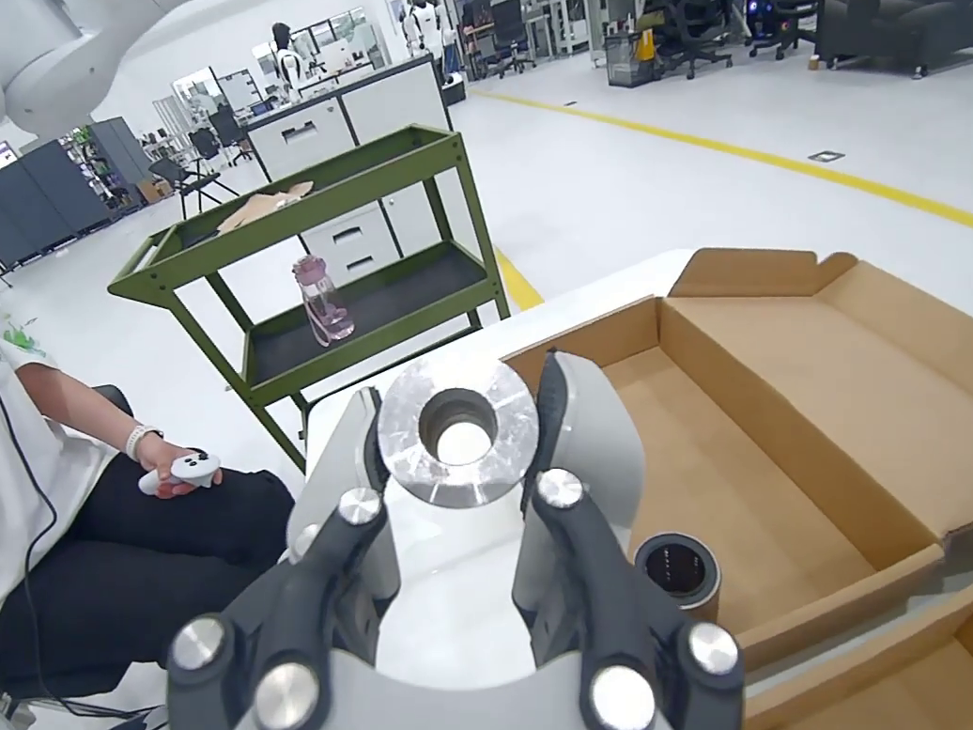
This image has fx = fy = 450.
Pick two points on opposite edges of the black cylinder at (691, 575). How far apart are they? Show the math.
Real size ≈ 5.2 cm
Edge pixels: (650, 538), (718, 600)
Size in pixels = √((718 − 650)² + (600 − 538)²) = 92 px
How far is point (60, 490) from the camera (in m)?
0.638
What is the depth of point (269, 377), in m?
1.075
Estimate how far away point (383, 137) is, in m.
1.082
